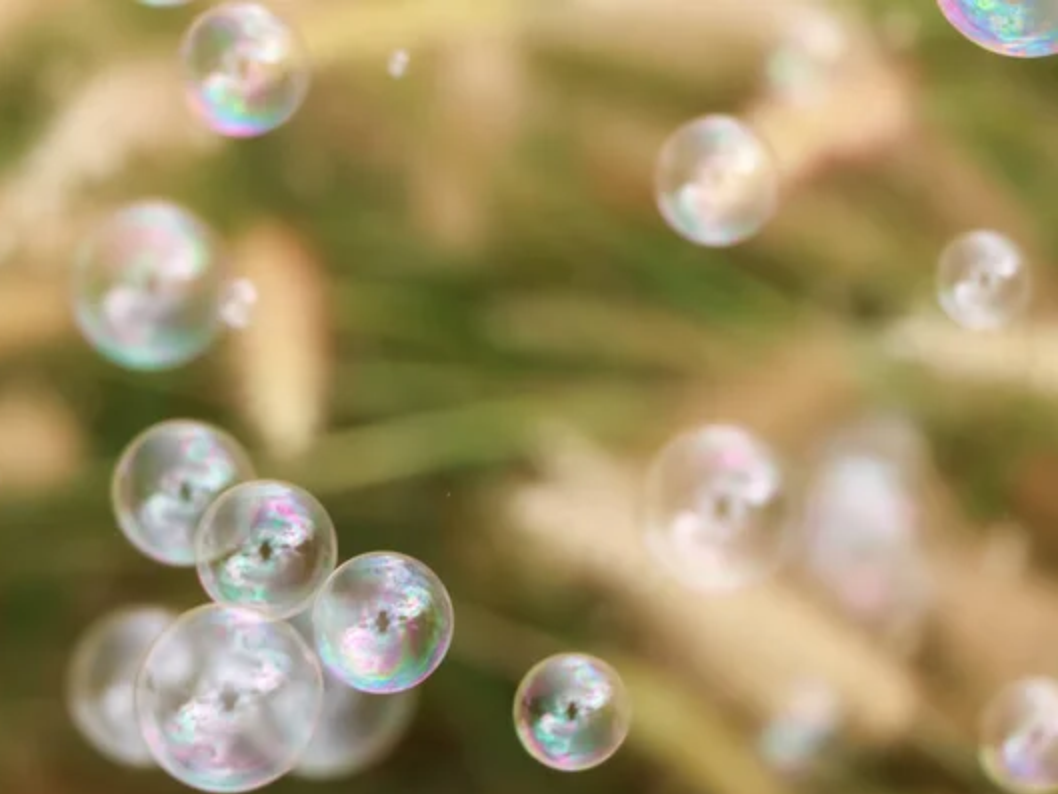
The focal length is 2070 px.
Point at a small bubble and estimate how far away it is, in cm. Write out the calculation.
Position in the image: (717, 509)
Endpoints: (711, 427), (723, 591)
Apparent span = sqrt((723 - 711)^2 + (591 - 427)^2) = 164 px
True span ≈ 2.6 cm
Distance from the camera = focal length * true span / apparent span = 2070 * 2.6 / 164 = 32.8 cm
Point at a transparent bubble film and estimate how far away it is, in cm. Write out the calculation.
Position in the image: (229, 699)
Endpoints: (189, 785), (267, 621)
Apparent span = sqrt((267 - 189)^2 + (785 - 621)^2) = 182 px
True span ≈ 2.4 cm
Distance from the camera = focal length * true span / apparent span = 2070 * 2.4 / 182 = 27.3 cm
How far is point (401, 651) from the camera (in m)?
0.28
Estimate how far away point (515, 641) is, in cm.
34.8
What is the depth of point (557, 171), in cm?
36.3
